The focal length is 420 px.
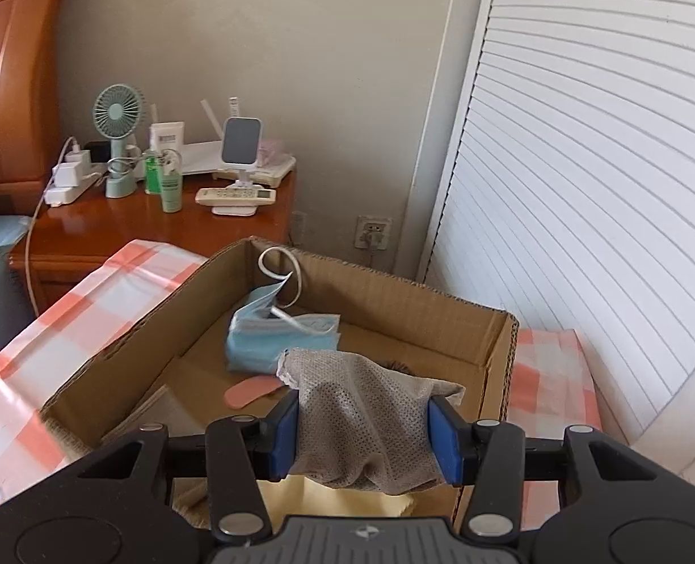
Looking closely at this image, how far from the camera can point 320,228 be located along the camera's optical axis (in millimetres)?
1040

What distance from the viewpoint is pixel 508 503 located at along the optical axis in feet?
0.19

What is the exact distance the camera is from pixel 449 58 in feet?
2.58

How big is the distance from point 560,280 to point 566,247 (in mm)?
42

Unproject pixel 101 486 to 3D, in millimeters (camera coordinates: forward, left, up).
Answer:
(58, 43, -35)

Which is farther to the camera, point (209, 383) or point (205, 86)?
point (205, 86)

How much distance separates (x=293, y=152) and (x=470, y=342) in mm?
698

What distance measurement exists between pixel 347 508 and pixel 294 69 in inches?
32.59

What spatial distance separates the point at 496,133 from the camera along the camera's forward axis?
67.2cm

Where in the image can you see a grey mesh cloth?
(367,419)

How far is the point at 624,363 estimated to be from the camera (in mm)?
342

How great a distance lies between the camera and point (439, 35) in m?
0.77

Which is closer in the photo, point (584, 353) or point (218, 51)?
point (584, 353)

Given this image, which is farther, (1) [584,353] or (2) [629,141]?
(1) [584,353]

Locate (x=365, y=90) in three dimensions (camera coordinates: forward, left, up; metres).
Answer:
(0.844, -0.035, 0.411)

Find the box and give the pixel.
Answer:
(495,363)

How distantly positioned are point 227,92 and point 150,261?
526 mm

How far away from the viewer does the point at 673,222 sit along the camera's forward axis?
0.944ft

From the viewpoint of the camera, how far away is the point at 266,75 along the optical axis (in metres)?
0.81
